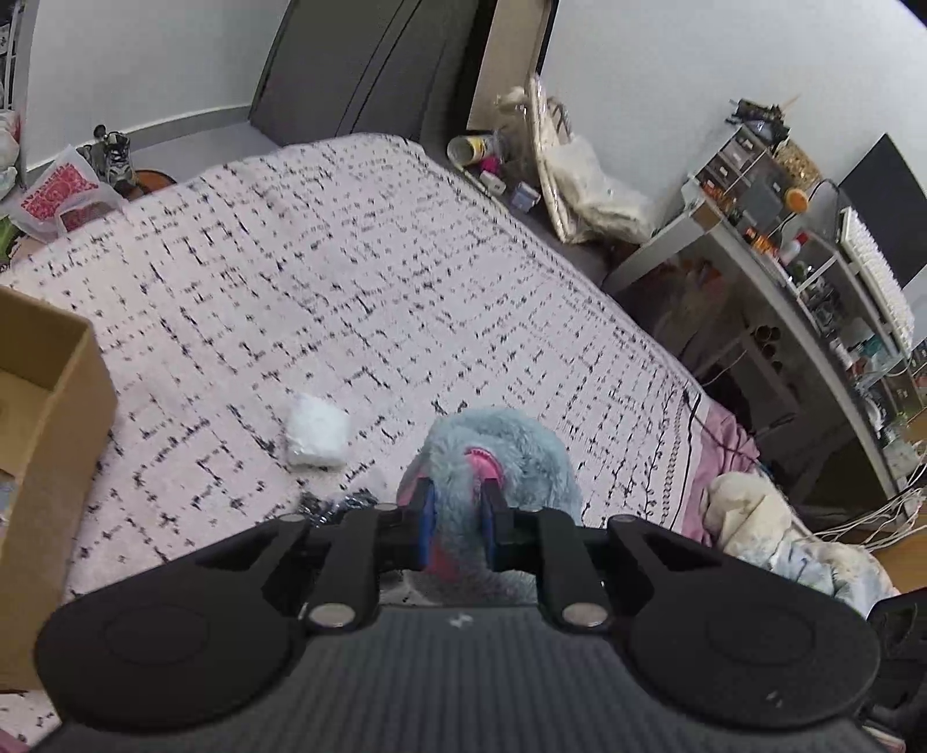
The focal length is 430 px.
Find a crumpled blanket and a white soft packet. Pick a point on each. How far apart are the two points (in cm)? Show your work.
Crumpled blanket: pixel (771, 527), depth ≈ 39.0 cm
White soft packet: pixel (317, 432), depth ≈ 26.7 cm
Gap in the image plane ≈ 48.1 cm
Depth gap = 39.0 - 26.7 = 12.3 cm
Distance = sqrt(gap in the image plane^2 + depth gap^2) = sqrt(48.1^2 + 12.3^2) = 49.6 cm
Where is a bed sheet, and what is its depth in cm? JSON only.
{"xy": [348, 278], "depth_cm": 38.9}
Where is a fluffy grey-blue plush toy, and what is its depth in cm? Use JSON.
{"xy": [510, 446], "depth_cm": 16.2}
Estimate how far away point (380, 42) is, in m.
0.96
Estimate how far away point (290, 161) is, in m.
0.45
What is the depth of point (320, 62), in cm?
106.4
